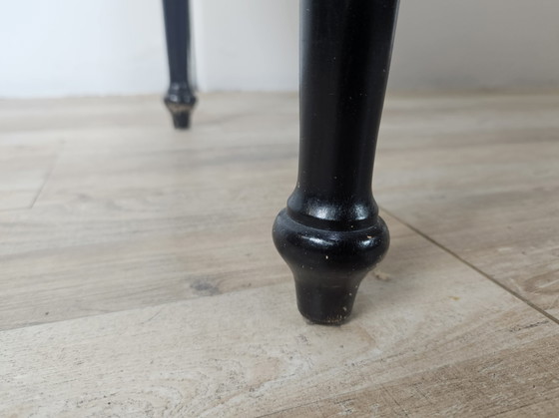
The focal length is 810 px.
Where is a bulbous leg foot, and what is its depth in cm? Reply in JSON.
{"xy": [328, 264], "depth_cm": 35.3}
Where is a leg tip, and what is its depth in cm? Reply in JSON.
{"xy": [325, 302], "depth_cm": 37.6}
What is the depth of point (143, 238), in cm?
48.9
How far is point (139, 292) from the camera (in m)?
0.418
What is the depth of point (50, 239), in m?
0.485
